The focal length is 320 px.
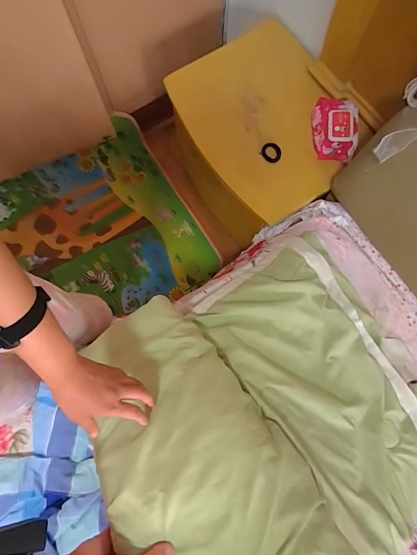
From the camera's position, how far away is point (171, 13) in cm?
96.1

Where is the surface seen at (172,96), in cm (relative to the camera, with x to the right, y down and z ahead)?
(-10.5, -51.7, 91.3)

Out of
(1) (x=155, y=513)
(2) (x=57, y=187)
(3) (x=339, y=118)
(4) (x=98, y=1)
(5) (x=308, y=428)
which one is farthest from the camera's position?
(2) (x=57, y=187)

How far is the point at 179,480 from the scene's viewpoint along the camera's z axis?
450 mm

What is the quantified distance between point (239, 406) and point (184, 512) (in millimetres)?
166

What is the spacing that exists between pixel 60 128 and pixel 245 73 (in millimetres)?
623

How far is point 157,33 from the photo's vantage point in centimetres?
104.9

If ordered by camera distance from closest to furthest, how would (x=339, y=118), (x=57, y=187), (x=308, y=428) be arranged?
1. (x=308, y=428)
2. (x=339, y=118)
3. (x=57, y=187)

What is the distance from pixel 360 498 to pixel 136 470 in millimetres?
382

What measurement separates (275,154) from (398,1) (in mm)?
372

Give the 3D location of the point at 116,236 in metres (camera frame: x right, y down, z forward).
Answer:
(-0.374, -0.165, 1.268)

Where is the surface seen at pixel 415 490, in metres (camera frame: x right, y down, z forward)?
(0.403, 0.415, 0.613)

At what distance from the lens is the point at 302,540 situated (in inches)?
16.33

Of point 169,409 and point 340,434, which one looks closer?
point 169,409

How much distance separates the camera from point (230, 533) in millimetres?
427

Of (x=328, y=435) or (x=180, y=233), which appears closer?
(x=328, y=435)

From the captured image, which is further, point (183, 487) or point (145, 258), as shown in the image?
point (145, 258)

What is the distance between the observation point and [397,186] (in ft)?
2.18

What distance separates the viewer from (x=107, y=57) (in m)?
1.29

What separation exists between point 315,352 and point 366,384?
123 millimetres

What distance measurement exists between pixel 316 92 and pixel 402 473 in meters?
0.92

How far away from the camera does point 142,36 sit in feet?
3.58

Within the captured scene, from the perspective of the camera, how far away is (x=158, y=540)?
43.1cm
